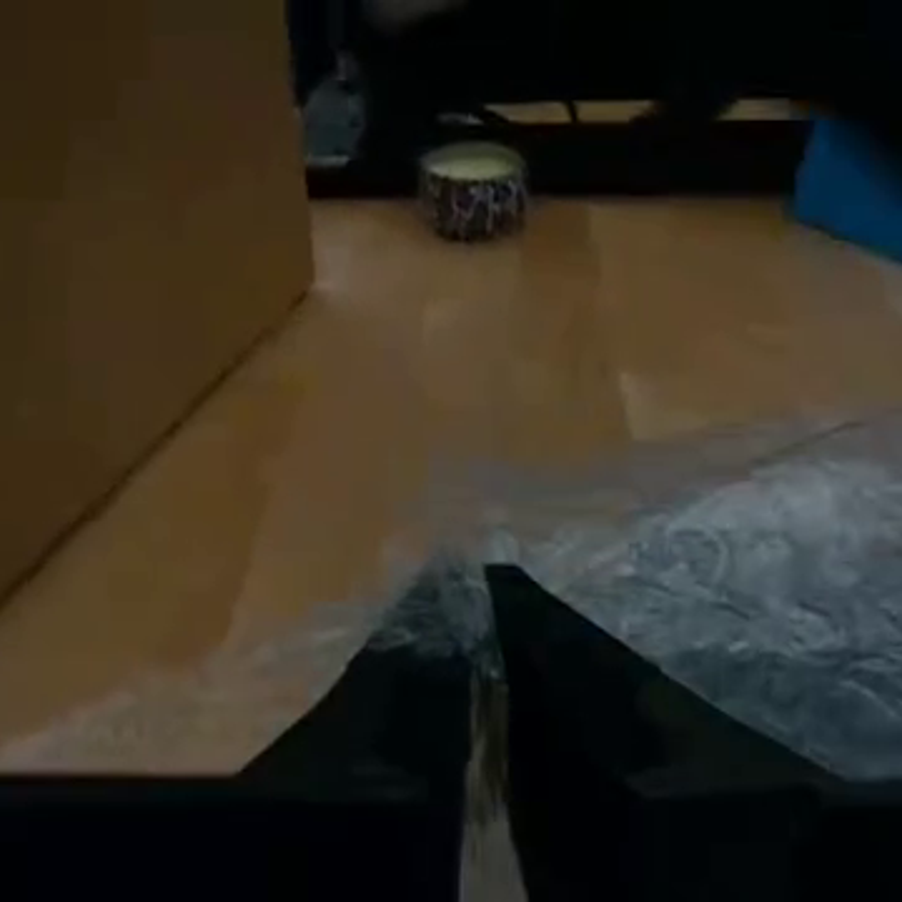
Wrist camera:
- For a two-finger grasp, how wide is the small round patterned tin in millimetres? Tell me briefly.
- The width across the small round patterned tin works out to 59mm.
- Can you tell how far the small round patterned tin is from the camera in millimetres? Tell me briefly.
- The z-distance from the camera to the small round patterned tin is 434mm.
